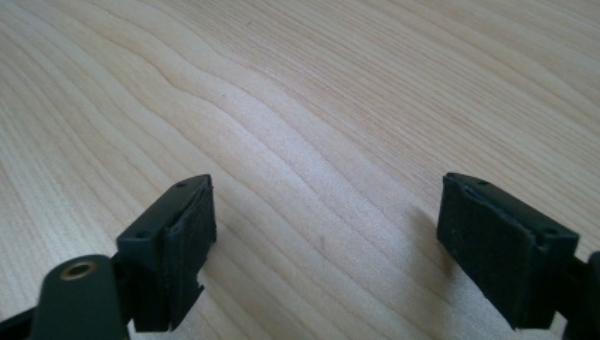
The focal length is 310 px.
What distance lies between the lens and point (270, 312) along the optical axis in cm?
9.3

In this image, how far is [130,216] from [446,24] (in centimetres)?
17.1

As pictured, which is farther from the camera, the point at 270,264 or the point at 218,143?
the point at 218,143

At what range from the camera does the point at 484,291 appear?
0.072 m

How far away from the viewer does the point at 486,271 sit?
7.1cm

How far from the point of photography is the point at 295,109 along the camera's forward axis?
0.428 feet

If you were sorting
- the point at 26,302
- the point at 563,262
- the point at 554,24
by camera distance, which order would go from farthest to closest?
the point at 554,24
the point at 26,302
the point at 563,262

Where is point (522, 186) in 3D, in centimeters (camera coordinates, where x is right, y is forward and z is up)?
(8.3, 11.4, -0.6)

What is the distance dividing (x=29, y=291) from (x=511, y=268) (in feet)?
0.437

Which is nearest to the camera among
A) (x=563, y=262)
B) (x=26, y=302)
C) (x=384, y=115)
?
(x=563, y=262)

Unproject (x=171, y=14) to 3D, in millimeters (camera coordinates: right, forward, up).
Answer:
(-68, 162, 82)

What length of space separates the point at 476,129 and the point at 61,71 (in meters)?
0.185

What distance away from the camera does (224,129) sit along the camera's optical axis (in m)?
0.125

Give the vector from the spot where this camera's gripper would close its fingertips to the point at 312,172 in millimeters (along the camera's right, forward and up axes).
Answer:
(-4, 3, 6)

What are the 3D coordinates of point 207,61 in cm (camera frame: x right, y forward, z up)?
(-4.3, 14.5, 5.1)

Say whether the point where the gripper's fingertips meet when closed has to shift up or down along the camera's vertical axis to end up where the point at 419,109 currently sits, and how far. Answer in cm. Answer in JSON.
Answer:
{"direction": "up", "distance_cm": 3.2}

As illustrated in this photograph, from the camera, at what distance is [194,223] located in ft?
0.238

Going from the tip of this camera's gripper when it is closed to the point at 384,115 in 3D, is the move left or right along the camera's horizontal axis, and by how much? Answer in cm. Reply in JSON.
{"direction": "right", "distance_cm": 2.7}

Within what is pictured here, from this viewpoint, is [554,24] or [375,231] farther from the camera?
[554,24]

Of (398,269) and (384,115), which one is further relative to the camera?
(384,115)

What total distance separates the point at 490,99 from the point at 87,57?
187mm

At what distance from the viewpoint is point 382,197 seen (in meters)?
0.111

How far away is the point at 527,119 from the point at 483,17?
0.222ft

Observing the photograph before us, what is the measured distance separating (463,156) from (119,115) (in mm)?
141

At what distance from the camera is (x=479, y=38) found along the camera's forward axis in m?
0.153

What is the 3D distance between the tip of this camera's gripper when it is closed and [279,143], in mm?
26

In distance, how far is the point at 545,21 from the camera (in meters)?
0.159
